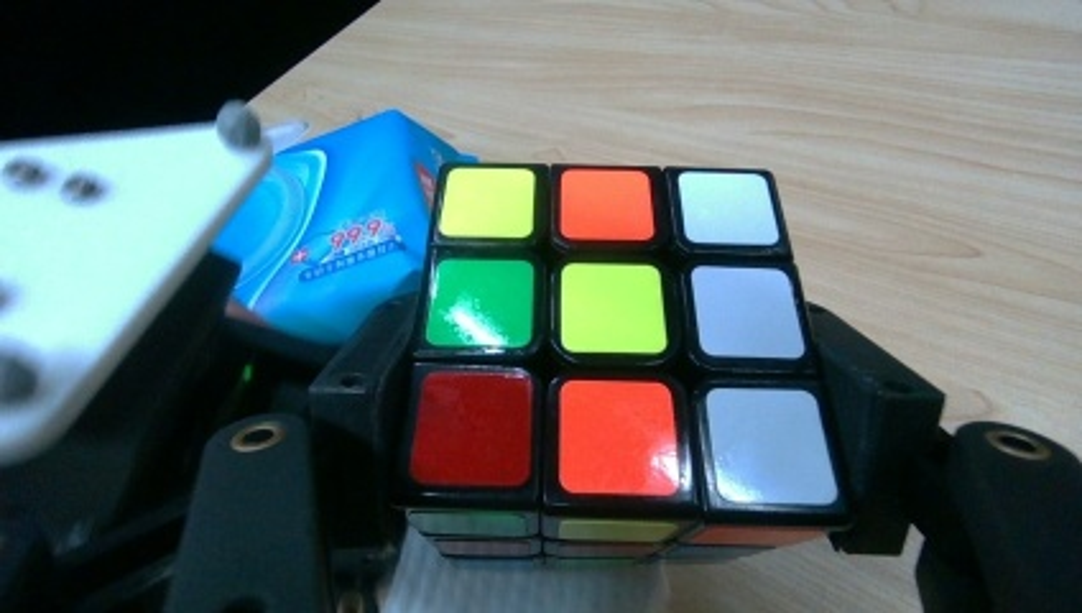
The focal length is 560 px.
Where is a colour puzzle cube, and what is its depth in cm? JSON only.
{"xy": [618, 438], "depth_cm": 7.0}
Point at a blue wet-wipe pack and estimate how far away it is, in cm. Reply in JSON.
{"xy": [325, 236], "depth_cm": 20.5}
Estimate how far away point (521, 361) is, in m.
0.07
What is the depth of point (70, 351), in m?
0.06
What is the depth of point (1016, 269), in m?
0.20
